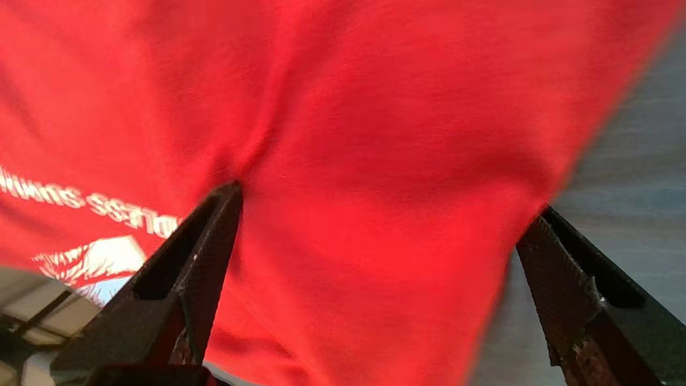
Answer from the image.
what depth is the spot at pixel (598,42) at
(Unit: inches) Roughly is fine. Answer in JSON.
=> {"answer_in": 3}
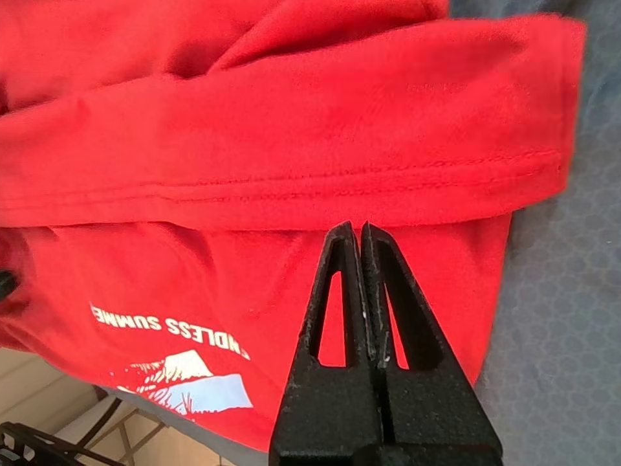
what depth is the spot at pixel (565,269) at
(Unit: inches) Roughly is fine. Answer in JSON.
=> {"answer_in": 6}
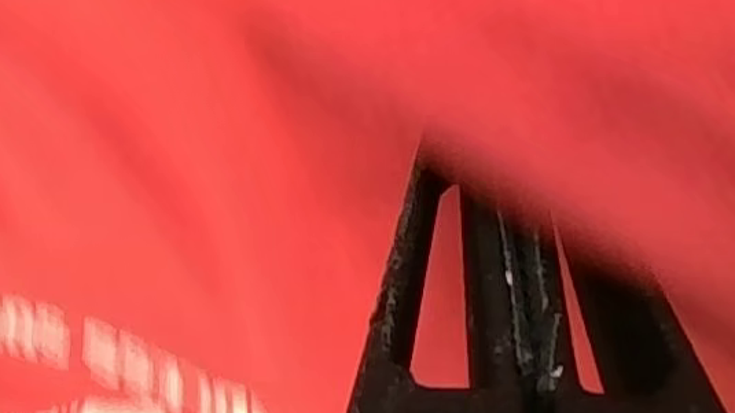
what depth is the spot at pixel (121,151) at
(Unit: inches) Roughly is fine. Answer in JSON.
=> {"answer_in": 7}
